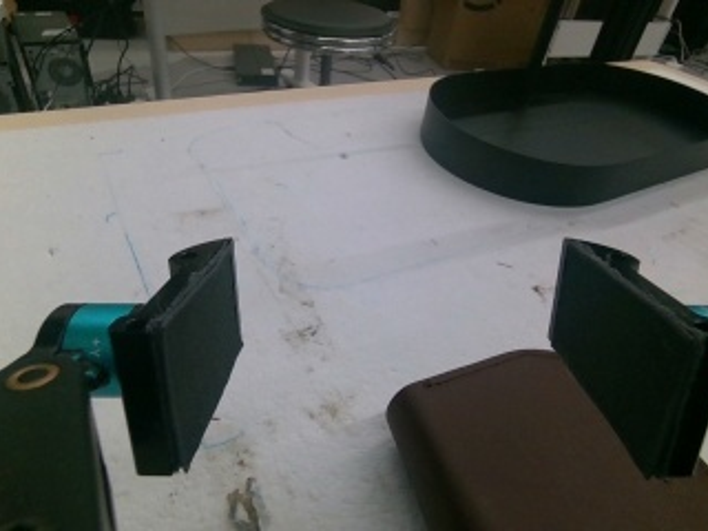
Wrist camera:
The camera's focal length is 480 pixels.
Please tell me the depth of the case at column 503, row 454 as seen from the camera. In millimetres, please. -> 137 millimeters
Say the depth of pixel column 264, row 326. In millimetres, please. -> 202 millimeters
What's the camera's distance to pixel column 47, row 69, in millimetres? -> 1317 millimeters
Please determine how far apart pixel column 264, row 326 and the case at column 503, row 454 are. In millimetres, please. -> 107 millimeters
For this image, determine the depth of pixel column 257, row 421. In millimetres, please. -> 168 millimeters
